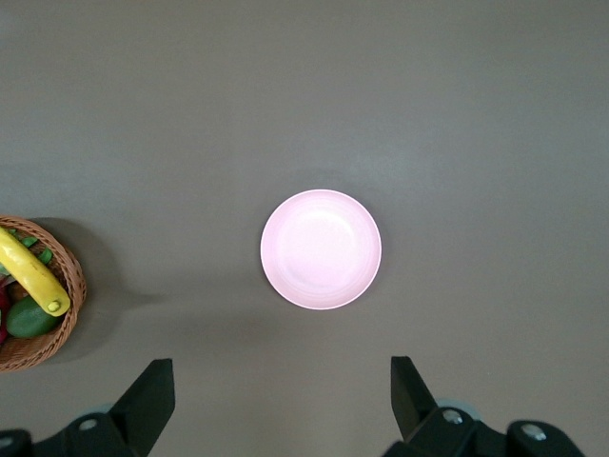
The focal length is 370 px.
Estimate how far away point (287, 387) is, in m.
0.636
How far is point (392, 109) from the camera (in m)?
0.610
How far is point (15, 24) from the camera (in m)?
0.604
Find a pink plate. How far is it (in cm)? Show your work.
Location: (320, 247)
Edge pixels: (261, 249), (381, 249)
Apparent span = 381 − 261 = 120 px
Real span ≈ 19.6 cm
Distance = focal length × real span / apparent span = 370 × 19.6 / 120 = 60.4 cm
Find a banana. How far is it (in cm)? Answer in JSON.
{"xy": [26, 268], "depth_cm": 53.1}
